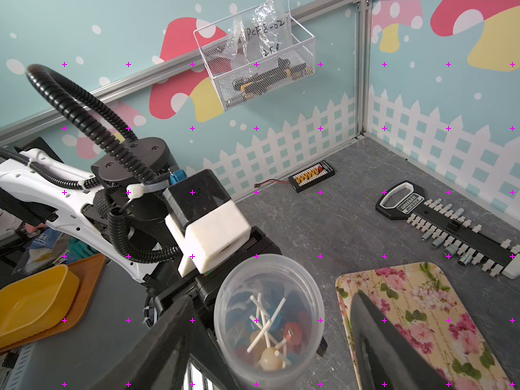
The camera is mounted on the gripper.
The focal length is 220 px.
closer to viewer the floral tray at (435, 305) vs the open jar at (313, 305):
The open jar
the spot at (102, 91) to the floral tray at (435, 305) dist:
848 mm
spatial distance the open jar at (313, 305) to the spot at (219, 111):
648 mm
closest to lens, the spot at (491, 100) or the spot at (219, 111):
The spot at (491, 100)
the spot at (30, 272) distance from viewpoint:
808 mm
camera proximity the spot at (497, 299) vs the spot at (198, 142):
The spot at (497, 299)
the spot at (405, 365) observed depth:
57 mm
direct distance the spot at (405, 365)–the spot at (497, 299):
544 mm
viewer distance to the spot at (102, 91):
539 mm
